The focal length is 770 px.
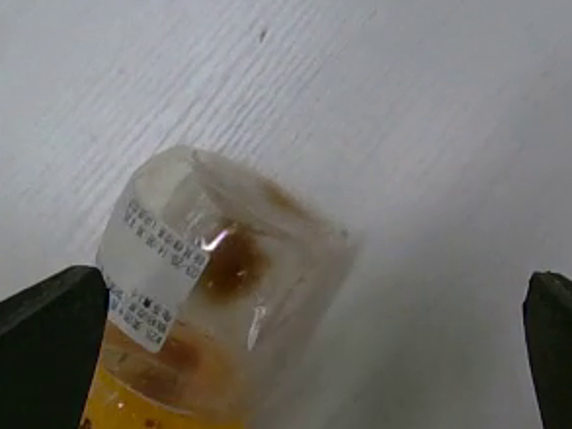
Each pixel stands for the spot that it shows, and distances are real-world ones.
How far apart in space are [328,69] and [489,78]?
0.052 metres

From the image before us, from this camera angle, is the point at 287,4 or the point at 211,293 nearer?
the point at 211,293

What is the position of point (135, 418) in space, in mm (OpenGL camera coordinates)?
(-38, -51, -196)

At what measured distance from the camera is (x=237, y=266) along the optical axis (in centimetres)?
21.7

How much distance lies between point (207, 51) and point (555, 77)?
0.368ft

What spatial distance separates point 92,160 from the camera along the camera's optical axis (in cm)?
24.8

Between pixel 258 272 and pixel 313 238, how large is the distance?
25 millimetres

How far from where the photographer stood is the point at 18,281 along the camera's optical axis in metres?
0.251

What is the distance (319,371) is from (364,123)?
0.081 metres

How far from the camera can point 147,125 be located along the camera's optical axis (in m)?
0.247

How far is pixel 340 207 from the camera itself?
0.805 ft

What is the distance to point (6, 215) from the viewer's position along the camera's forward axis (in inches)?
9.85

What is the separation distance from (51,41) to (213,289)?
10.1 cm

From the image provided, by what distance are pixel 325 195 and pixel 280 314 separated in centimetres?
4.1

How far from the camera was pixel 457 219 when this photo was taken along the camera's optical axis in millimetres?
244

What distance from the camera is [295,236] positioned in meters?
0.244

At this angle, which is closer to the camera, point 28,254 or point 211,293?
point 211,293

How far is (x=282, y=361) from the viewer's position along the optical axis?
0.813ft

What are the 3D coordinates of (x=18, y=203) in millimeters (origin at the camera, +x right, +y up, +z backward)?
(-85, 4, -250)

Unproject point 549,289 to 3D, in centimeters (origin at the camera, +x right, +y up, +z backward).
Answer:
(4.6, -1.3, -13.2)
